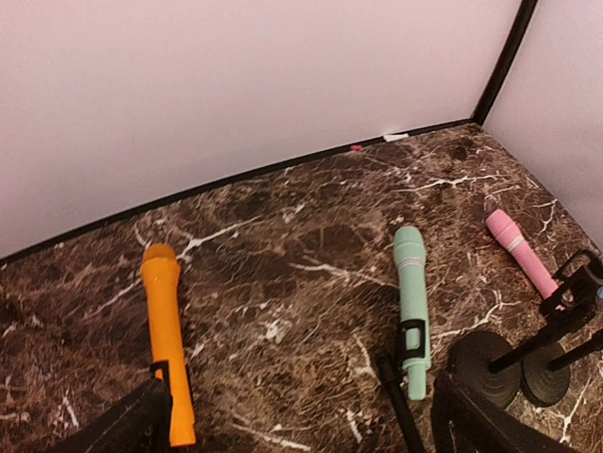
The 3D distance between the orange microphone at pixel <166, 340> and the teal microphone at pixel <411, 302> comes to 0.273m.
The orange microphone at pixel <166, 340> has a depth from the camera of 0.297m.
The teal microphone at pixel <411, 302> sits 0.353m from the camera.
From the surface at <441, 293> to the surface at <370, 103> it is 0.360m.
